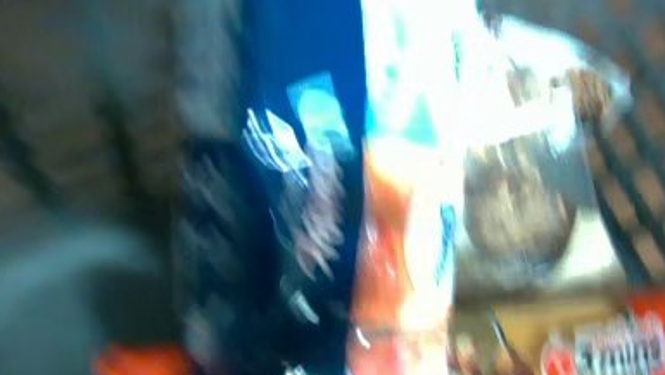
How much more distant from the viewpoint is the point at (467, 341) than the dark blue packet at (278, 263)? A rough figure will do.
=> Roughly 9cm.
is the point at (503, 216) closer than 60cm to the camera
(yes/no)
=> Yes.
Depth to the point at (230, 7), please. A rough figure will do.
=> Roughly 14cm.
Which is the more distant of the point at (548, 37) and the point at (396, 254)?
=> The point at (548, 37).
Report the depth value at the pale orange packet at (399, 298). A rough figure will do.
=> Roughly 15cm.
So how far is the dark blue packet at (278, 263) from the pale orange packet at (399, 298)? A rough figure will do.
=> Roughly 3cm.
